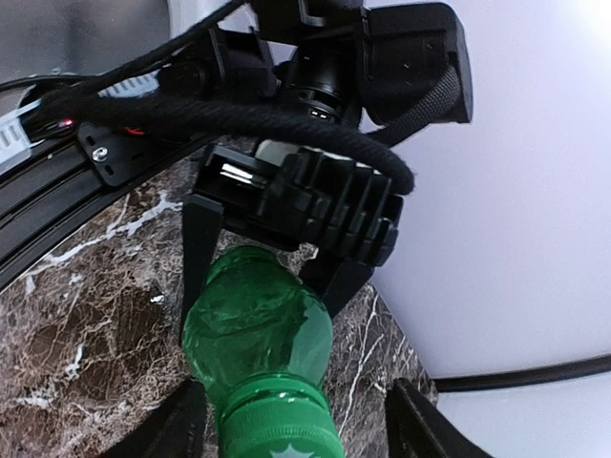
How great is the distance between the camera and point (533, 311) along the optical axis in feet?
1.556

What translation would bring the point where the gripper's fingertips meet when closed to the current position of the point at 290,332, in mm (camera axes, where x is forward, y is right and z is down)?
(14, -2, -17)

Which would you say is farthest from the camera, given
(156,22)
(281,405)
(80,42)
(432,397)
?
(432,397)

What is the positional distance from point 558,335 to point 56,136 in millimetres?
819

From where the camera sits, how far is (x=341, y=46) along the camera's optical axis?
0.174 metres

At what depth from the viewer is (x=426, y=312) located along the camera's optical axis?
59.2cm

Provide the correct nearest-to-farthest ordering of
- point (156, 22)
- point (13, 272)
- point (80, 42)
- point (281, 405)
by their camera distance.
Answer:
point (281, 405) → point (13, 272) → point (80, 42) → point (156, 22)

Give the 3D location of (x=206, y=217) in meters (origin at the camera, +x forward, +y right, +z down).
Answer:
(0.144, -0.041, -0.006)

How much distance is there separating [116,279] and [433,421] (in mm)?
269

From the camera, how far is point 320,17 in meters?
0.164

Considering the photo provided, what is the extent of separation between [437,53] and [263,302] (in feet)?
0.459

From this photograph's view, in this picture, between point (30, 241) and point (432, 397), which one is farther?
point (432, 397)

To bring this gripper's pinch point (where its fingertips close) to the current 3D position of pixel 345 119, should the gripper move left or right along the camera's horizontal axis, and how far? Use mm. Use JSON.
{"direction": "right", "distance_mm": 28}

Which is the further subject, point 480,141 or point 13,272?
point 480,141

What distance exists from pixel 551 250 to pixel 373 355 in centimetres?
33.4

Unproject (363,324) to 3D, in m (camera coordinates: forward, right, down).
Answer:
(0.494, 0.105, 0.150)

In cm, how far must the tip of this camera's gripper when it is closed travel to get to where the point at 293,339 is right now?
2.0

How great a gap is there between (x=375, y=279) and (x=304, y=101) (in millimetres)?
474

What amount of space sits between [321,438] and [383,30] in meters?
0.179

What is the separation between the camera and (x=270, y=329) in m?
0.108

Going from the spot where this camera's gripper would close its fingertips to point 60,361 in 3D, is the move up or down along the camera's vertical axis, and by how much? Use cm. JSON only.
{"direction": "down", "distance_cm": 5.3}

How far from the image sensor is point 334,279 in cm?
15.9

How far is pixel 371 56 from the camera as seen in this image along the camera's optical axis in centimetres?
15.5

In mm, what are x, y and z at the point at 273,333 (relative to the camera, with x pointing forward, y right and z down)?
(107, -8, 35)

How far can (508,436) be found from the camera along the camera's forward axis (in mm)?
479

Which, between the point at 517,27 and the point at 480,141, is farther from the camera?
the point at 480,141

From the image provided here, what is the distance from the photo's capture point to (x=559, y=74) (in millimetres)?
275
